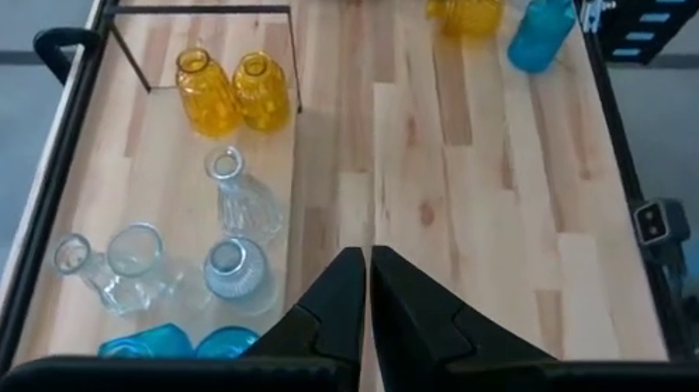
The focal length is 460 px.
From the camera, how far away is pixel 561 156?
2.003 ft

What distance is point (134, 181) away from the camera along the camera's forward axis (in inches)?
21.26

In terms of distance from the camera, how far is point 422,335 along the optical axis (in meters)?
0.067

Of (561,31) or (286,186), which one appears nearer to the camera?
(286,186)

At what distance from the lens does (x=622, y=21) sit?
2.641ft

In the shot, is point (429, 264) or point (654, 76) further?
point (654, 76)

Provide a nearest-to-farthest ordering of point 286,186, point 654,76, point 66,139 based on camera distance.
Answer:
point 286,186 < point 66,139 < point 654,76

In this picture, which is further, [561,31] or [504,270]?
[561,31]

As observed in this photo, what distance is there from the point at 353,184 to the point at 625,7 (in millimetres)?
583

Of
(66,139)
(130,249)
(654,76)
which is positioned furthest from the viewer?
(654,76)

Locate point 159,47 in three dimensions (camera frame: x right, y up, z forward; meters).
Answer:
(-0.290, 0.228, 0.676)

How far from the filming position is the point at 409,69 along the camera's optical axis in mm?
665

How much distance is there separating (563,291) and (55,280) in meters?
0.600

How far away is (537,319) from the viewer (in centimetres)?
52.4

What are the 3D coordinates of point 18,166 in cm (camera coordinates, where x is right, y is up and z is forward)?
(-117.1, 10.5, 154.4)

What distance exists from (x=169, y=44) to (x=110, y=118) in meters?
0.149

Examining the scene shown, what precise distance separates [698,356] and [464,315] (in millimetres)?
562

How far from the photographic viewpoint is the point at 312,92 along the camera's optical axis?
0.647 m

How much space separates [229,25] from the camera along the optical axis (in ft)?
2.281

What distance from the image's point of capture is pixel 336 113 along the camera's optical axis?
63.3 cm

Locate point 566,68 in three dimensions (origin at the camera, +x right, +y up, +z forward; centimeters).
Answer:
(31.4, 18.6, 66.9)

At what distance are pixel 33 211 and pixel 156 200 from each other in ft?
0.560

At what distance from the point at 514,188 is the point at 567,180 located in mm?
72
